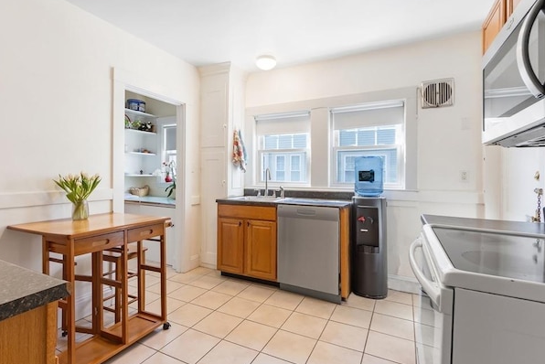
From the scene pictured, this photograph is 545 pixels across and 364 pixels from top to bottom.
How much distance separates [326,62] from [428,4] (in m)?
1.18

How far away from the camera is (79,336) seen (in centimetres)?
200

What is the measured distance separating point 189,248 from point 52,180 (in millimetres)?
1686

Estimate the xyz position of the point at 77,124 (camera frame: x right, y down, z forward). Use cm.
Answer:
(-163, -48, 218)

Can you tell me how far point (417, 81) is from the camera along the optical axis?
9.07ft

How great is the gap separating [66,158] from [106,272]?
109 centimetres

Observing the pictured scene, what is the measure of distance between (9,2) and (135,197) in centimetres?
259

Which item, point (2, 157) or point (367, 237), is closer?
point (2, 157)

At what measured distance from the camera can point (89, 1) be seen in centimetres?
209

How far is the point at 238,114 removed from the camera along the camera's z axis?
3491mm

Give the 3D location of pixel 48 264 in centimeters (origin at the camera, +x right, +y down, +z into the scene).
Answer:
(-141, 52, 166)

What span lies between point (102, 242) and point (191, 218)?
5.50 ft

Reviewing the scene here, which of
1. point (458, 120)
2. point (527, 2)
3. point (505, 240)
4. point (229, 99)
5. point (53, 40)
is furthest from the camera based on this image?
point (229, 99)

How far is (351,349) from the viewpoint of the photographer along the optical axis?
1860 mm

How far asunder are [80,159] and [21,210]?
549mm

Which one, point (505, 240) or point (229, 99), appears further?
point (229, 99)

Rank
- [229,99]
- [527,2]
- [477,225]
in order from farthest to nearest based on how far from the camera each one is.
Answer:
[229,99]
[477,225]
[527,2]

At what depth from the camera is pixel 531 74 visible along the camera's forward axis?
0.86 metres

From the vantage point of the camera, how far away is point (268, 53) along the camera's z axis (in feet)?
9.46

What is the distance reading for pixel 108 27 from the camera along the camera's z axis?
2392mm

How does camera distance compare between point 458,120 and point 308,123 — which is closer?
point 458,120

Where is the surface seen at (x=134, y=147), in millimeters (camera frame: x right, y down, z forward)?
(-2209, -554, 4226)

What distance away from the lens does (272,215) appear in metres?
2.85
